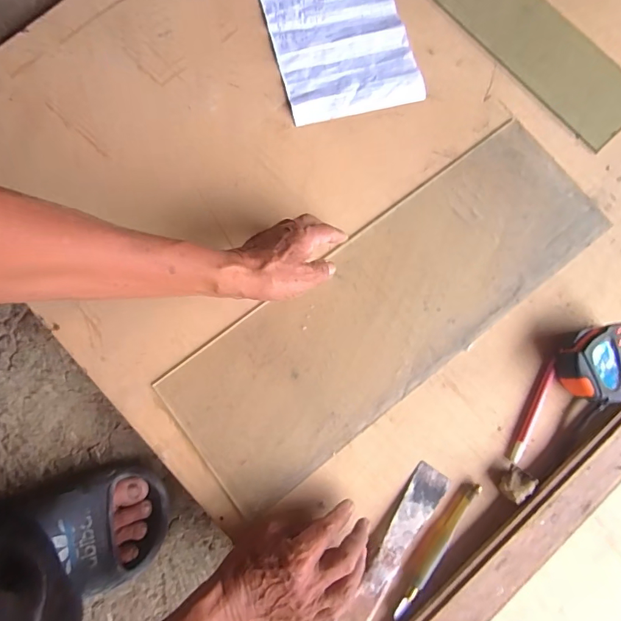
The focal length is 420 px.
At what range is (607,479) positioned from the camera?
46.2cm

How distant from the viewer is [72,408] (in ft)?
1.617

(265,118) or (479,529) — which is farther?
(265,118)

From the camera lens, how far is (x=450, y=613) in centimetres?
42.1

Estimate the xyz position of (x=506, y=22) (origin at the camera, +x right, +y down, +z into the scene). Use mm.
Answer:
(263, -389, 579)

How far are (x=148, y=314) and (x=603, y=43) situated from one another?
2.281 feet

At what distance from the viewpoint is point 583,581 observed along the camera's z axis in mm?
455

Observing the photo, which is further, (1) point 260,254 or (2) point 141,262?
(1) point 260,254

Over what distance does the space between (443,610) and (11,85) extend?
2.568 ft

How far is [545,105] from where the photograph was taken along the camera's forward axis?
565 millimetres

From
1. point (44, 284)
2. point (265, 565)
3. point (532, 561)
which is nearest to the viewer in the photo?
point (44, 284)

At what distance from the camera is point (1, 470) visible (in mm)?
475

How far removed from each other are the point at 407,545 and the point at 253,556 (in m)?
0.165

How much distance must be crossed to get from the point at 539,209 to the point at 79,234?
0.513 meters

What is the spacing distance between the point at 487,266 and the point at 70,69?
1.913 feet

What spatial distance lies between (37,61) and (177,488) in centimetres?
56.5

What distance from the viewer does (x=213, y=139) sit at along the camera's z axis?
526 millimetres

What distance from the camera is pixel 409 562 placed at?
1.428ft

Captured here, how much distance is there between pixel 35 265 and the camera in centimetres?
28.5

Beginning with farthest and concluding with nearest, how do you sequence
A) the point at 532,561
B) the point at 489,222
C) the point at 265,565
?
the point at 489,222 > the point at 532,561 > the point at 265,565

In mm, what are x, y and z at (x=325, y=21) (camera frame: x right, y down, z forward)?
(19, -389, 567)

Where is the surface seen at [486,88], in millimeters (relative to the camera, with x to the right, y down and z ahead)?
(230, -292, 563)

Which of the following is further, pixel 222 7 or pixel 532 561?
pixel 222 7
